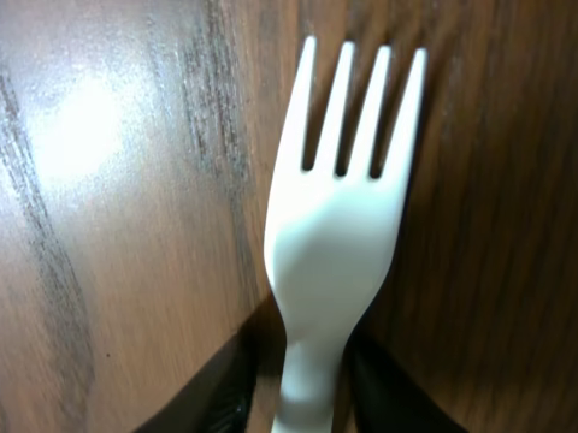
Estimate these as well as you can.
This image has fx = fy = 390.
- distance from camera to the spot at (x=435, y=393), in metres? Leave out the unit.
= 0.099
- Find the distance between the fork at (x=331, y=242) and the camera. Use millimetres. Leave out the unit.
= 74
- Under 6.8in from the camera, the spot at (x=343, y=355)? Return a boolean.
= True
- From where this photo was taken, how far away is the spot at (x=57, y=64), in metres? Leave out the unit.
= 0.071
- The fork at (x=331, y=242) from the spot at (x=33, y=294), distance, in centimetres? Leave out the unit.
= 7.1
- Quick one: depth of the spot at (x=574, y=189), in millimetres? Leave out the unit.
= 75
